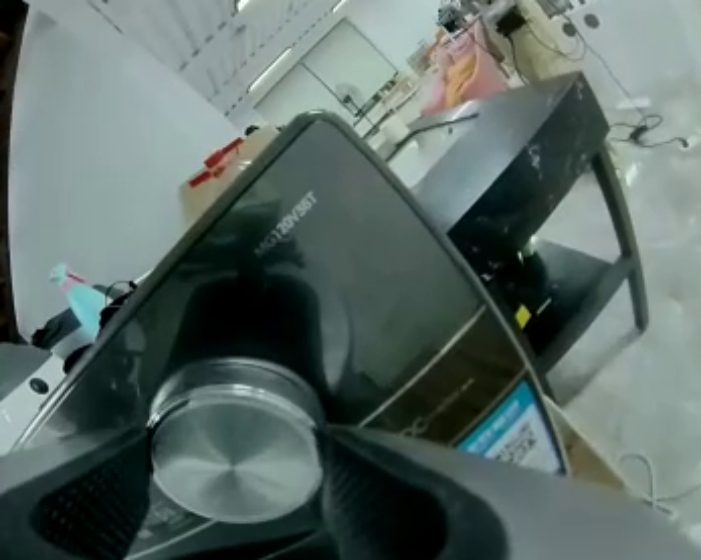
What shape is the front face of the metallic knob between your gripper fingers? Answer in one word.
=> Round
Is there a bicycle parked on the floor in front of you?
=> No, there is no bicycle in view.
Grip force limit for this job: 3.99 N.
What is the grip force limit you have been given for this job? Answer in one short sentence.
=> My grip force limit for this job is 3.99 N.
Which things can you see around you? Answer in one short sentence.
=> I can see a dark glossy appliance panel with a silver knob, a black table, a light blue bottle, some cables and ceiling lights.
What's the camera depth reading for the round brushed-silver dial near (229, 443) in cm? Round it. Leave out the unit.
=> 8
